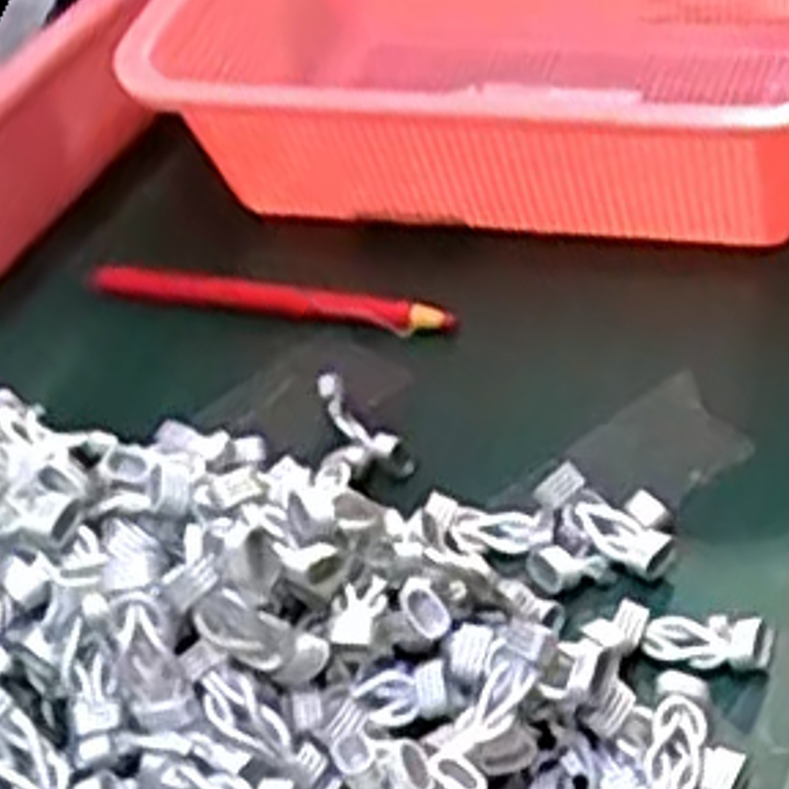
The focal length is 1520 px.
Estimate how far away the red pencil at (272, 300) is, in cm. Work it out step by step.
Edge pixels: (90, 276), (456, 324)
Real size across the line of sight ≈ 13.1 cm
Size in pixels = √((456 - 90)² + (324 - 276)²) = 369 px
Distance = focal length × real size / size in pixels = 1520 × 13.1 / 369 = 54.0 cm
